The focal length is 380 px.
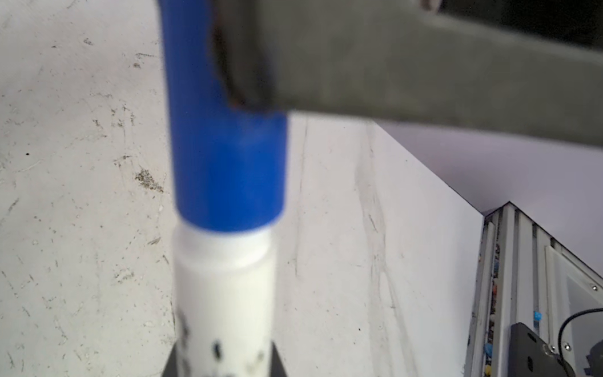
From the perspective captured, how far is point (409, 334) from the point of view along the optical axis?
0.41m

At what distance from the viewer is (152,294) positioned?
10.97 inches

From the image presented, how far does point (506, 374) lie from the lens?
0.45 m

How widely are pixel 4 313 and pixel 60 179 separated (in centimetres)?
10.0

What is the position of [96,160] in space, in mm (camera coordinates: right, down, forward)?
(-176, -22, 304)

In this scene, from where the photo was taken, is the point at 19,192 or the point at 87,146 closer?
the point at 19,192

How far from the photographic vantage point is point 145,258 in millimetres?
288

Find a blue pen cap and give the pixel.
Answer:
[202, 43]

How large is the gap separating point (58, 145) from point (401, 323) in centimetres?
34.8

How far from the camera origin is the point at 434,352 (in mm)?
411

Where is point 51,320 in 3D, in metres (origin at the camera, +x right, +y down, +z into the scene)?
(-0.161, 0.080, 0.232)

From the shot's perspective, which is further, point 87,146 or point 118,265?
point 87,146

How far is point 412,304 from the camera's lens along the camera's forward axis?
0.43 metres

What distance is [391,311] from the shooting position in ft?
1.34

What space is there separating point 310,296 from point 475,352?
204 millimetres

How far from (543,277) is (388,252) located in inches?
10.30

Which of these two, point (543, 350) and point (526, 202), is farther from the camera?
point (526, 202)

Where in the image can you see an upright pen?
(225, 310)

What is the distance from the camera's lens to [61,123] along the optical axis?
30.2 cm
